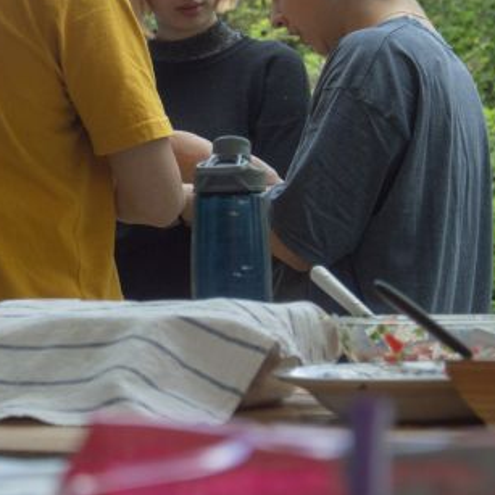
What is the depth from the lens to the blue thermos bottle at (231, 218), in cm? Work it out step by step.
Edge pixels: (231, 135), (231, 298)
True span across the view ≈ 18.9 cm
Span in the image = 298 − 135 = 163 px
Focal length ≈ 1680 px
Depth = focal length × true span / span in the image = 1680 × 18.9 / 163 = 194.8 cm
